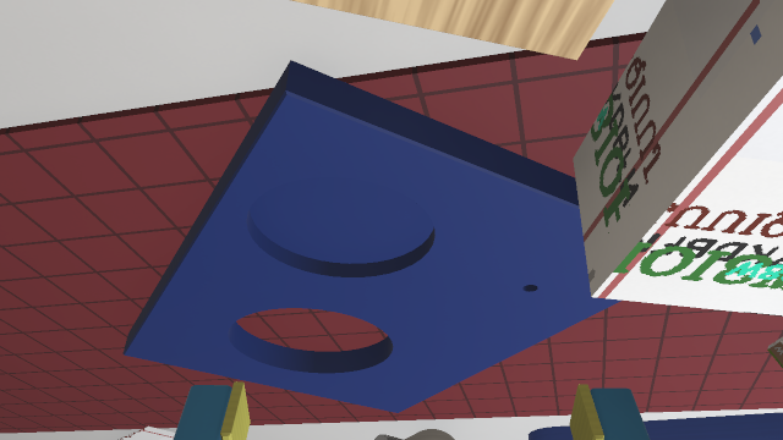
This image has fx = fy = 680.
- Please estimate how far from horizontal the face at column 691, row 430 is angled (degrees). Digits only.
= 90
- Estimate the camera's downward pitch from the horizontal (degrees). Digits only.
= 33
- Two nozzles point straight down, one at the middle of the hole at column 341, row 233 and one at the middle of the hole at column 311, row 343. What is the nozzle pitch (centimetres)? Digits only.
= 7.2
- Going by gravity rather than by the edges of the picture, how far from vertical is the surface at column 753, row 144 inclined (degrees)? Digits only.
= 90
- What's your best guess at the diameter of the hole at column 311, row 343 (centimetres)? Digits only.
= 5.4
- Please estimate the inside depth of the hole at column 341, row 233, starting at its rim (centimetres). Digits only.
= 0.4
